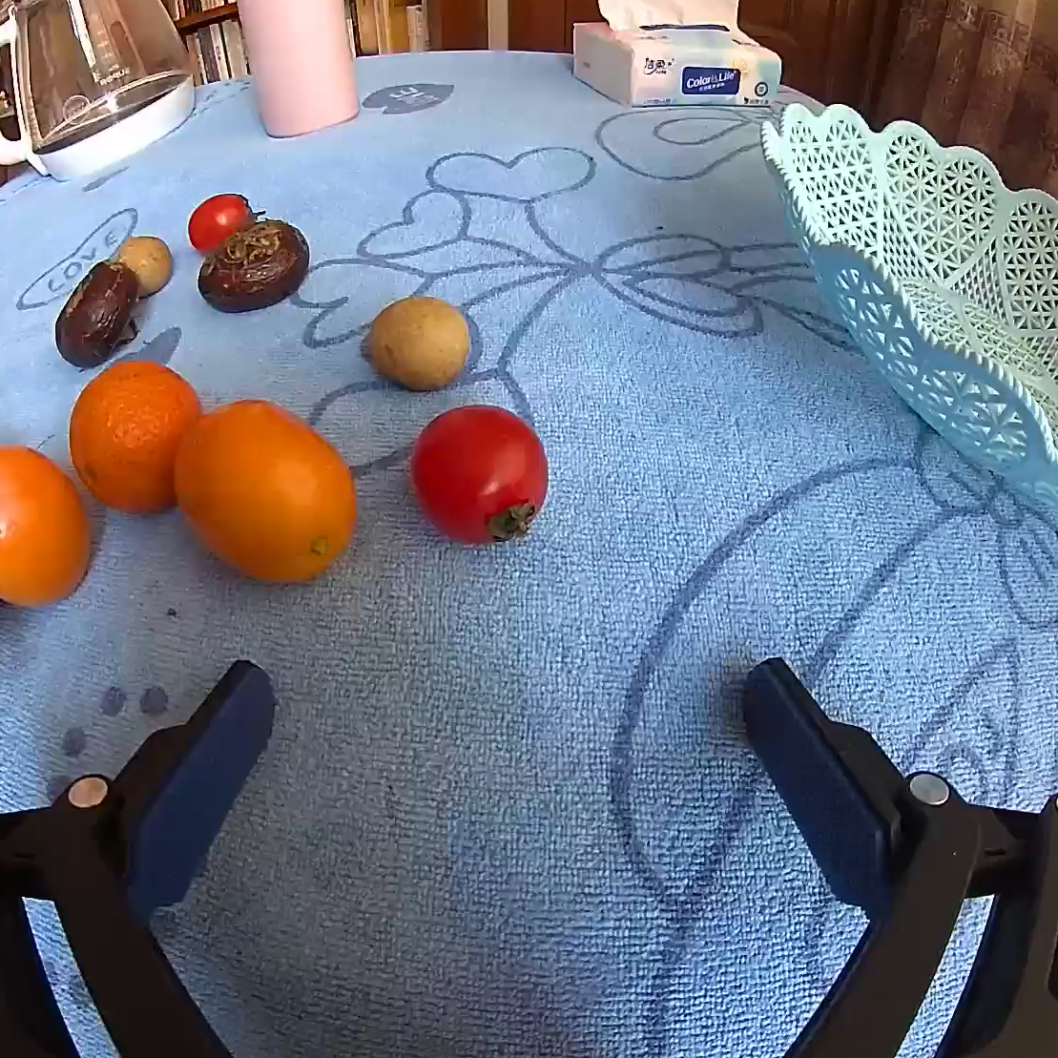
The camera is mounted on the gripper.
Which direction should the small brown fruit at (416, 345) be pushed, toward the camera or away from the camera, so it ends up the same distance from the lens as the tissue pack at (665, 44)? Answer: away from the camera
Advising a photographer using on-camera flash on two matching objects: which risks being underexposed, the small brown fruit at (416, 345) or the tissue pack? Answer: the tissue pack
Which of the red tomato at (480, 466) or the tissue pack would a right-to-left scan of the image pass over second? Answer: the red tomato
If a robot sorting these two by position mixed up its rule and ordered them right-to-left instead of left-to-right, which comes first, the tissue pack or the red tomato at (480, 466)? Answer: the tissue pack
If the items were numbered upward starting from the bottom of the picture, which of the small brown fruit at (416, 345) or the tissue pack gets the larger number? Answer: the tissue pack
